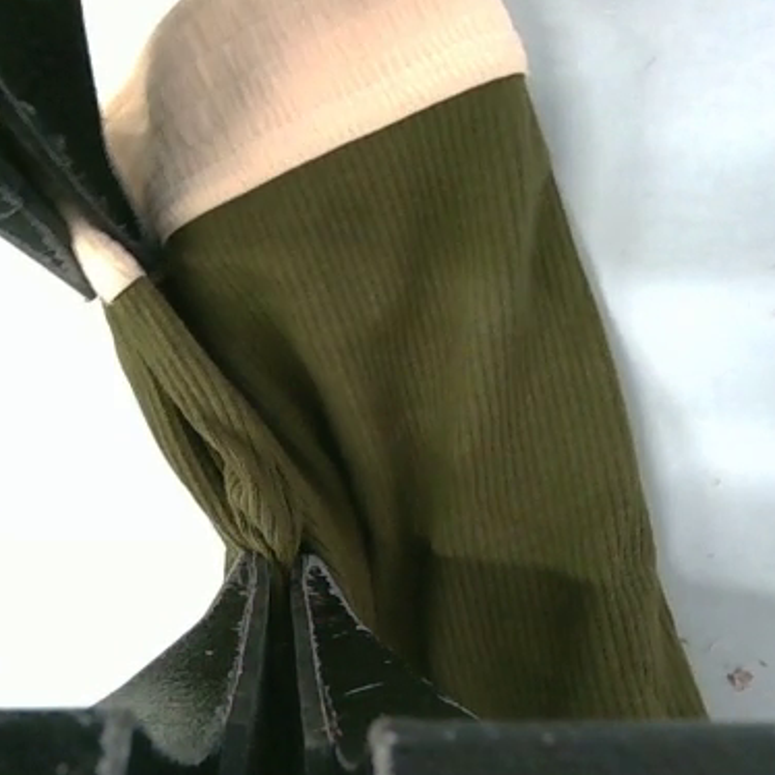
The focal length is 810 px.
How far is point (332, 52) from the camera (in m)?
0.148
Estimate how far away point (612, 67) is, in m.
0.145
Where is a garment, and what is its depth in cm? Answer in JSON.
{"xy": [365, 355], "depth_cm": 15.2}
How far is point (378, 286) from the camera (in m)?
0.151
